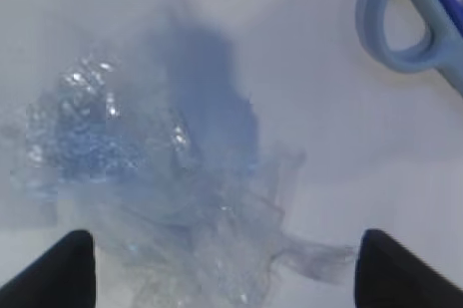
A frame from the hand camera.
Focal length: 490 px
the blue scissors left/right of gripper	right
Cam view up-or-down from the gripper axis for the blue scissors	up
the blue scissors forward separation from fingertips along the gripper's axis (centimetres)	6.3
